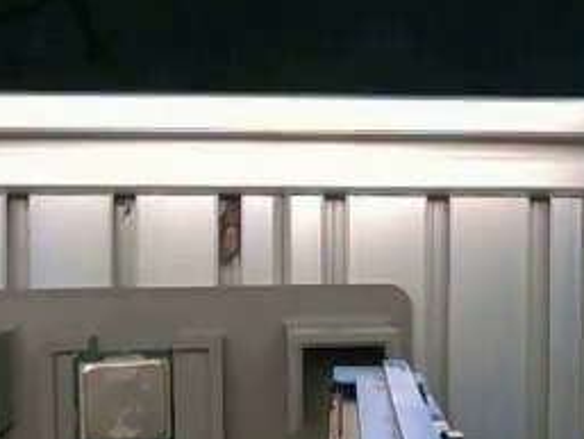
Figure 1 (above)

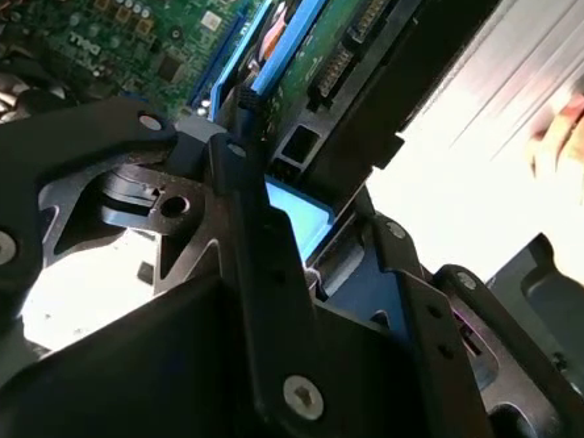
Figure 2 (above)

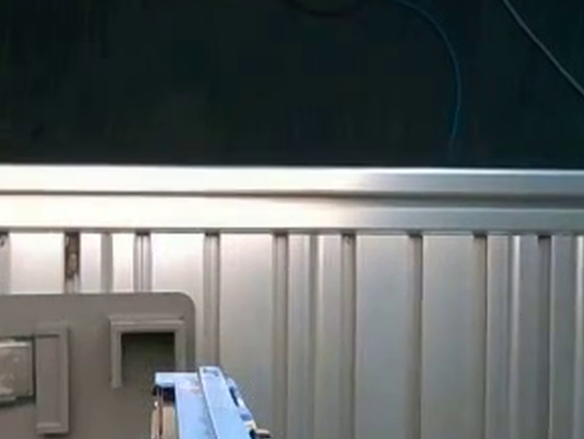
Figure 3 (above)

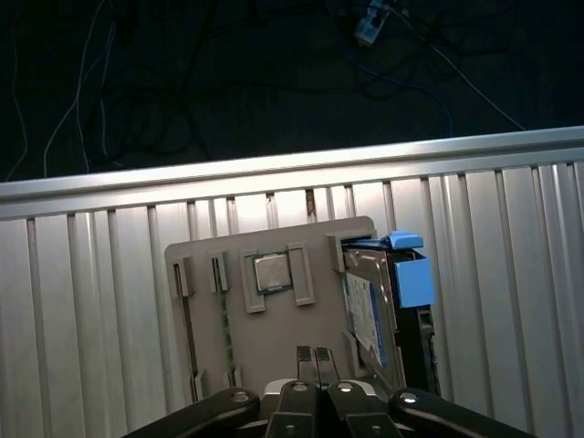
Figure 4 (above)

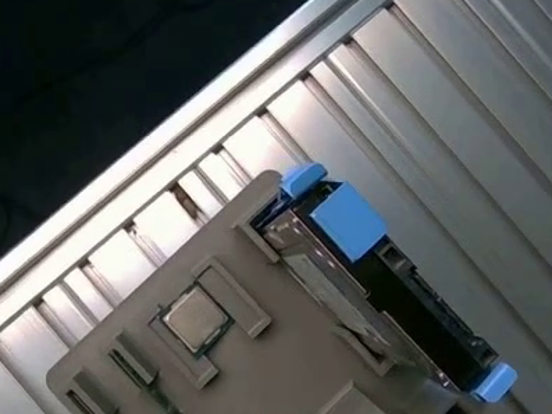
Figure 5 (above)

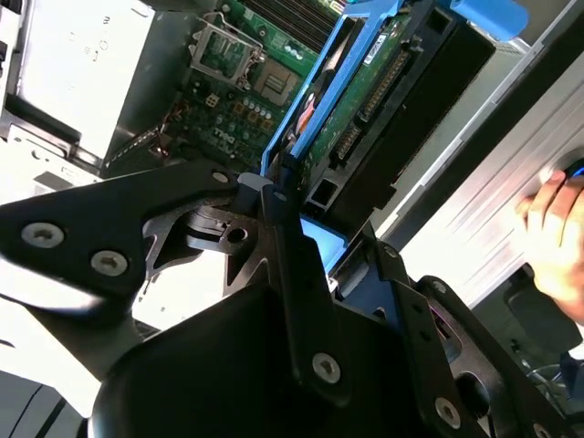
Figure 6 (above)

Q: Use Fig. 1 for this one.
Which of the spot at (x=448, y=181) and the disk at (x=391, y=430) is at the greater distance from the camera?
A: That's the spot at (x=448, y=181).
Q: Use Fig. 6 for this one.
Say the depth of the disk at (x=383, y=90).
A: 11.5 cm.
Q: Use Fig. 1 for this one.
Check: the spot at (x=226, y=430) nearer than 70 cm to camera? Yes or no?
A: yes
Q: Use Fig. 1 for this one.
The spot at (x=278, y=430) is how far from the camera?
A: The camera is 33.3 cm from the spot at (x=278, y=430).
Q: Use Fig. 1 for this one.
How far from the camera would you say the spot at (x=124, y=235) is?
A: About 34.8 cm from the camera.
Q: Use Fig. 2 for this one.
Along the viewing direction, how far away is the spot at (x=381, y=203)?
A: 51.1 cm or so.
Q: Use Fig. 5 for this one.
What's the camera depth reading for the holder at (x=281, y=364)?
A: Roughly 35.9 cm from the viewpoint.
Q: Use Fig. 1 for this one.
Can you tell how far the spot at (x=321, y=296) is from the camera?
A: Close to 33.8 cm.
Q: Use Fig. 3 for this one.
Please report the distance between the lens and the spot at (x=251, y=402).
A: I'd say 45.4 cm.
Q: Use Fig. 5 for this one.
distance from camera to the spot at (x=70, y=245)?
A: Looks like 36.0 cm.
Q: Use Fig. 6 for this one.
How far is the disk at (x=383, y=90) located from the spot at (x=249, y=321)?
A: It's about 8.3 cm.
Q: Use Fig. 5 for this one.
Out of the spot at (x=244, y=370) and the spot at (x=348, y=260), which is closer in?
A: It's the spot at (x=348, y=260).
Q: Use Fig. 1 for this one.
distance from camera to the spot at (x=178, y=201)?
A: It's roughly 34.7 cm from the lens.
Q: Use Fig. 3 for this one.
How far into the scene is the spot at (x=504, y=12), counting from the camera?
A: Looks like 141.0 cm.
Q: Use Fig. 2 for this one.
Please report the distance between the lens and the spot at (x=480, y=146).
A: Roughly 48.0 cm from the viewpoint.
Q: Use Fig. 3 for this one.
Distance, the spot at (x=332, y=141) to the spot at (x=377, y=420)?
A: The distance is about 89.9 cm.
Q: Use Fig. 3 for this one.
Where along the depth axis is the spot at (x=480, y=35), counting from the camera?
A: It's 140.0 cm away.
